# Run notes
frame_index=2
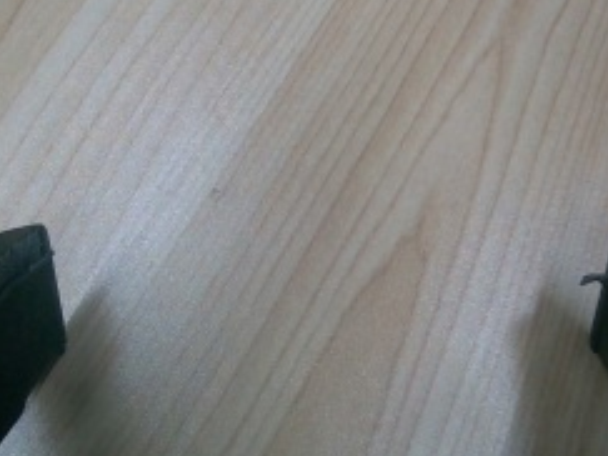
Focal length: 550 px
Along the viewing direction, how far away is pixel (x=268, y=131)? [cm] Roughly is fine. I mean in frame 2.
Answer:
about 12 centimeters
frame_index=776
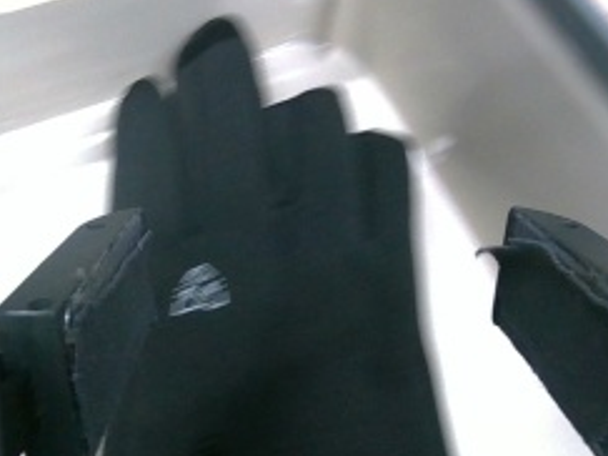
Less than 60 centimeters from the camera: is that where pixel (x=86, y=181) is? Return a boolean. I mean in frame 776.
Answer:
true
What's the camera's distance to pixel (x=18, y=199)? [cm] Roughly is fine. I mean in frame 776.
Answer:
about 22 centimeters
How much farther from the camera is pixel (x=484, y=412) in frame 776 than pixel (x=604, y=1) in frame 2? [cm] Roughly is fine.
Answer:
6 centimeters
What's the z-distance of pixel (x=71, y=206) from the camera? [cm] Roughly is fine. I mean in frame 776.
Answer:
about 22 centimeters
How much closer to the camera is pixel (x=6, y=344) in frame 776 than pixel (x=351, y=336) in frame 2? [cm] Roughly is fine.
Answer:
3 centimeters
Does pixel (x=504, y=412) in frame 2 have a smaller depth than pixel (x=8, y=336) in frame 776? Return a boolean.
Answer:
false
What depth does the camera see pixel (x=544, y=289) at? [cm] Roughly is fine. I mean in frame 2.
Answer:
about 10 centimeters
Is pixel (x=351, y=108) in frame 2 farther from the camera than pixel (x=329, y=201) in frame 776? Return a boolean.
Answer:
false
